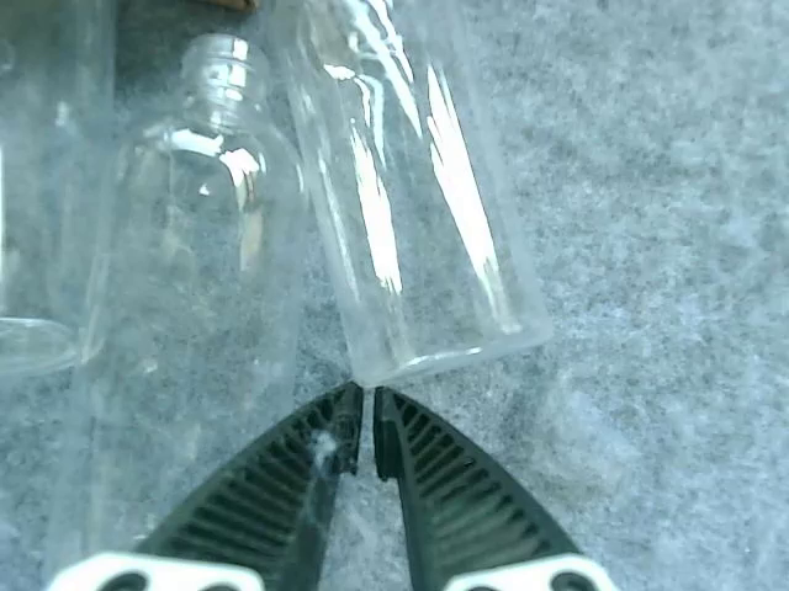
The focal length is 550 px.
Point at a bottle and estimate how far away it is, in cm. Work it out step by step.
Pixel: (437, 288)
Endpoints: (314, 198), (496, 154)
Span in the image = sqrt((496 - 314)^2 + (198 - 154)^2) = 187 px
Physical span: about 4.8 cm
Distance = focal length * physical span / span in the image = 550 * 4.8 / 187 = 14.1 cm
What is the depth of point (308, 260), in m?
0.139
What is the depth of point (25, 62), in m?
0.142
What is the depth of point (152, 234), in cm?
13.8
